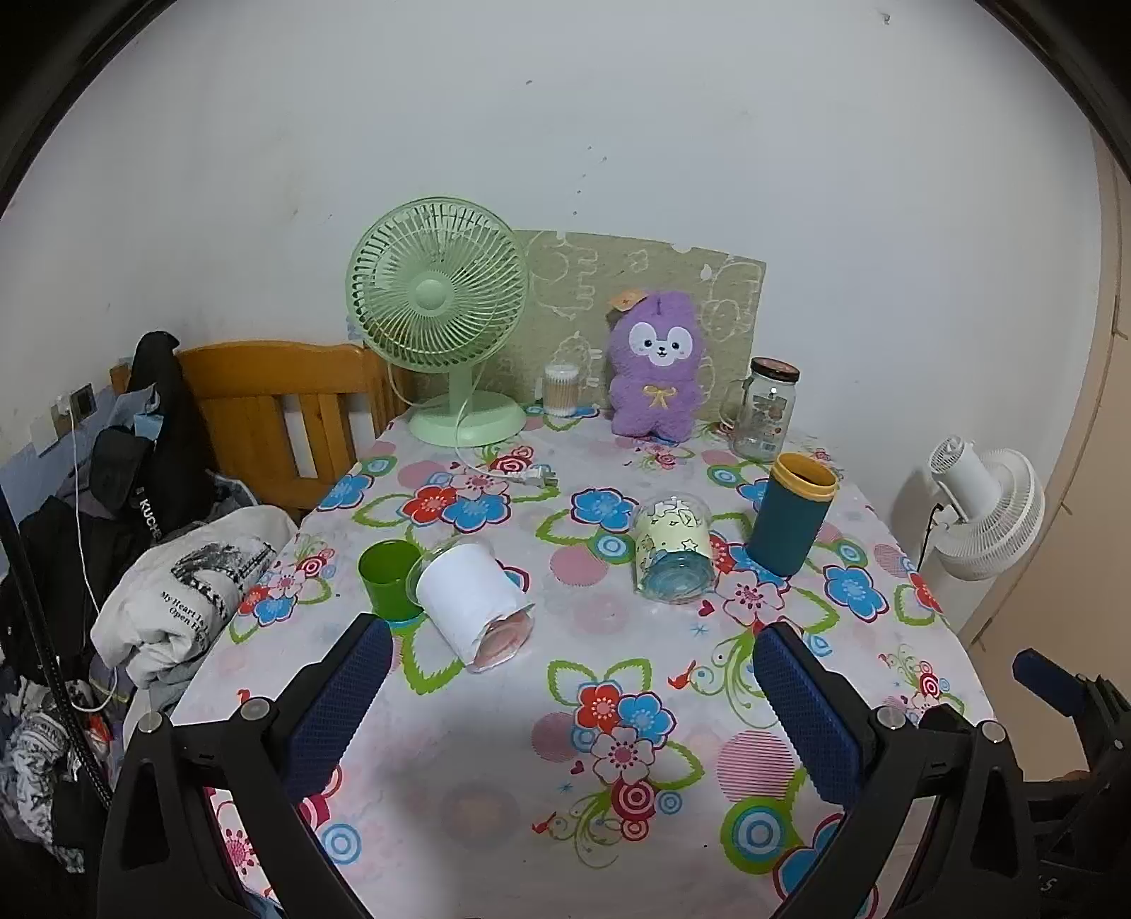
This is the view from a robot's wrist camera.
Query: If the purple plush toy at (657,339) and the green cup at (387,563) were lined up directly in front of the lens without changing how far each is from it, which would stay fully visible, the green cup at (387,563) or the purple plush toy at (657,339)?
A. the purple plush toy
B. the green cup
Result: B
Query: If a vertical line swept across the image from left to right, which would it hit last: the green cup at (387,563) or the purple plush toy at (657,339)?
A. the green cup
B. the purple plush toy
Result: B
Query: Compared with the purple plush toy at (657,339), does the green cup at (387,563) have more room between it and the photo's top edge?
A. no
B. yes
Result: B
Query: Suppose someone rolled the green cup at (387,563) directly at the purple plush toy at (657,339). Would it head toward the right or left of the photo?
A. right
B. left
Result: A
